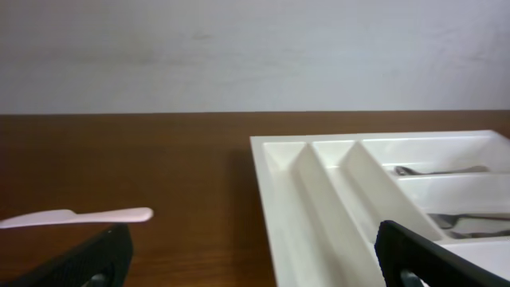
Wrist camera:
end effector to the tray seen at (x=333, y=190) axial (inches):
7.6
L/R of the tray seen at (x=333, y=190) w.r.t. gripper:
right
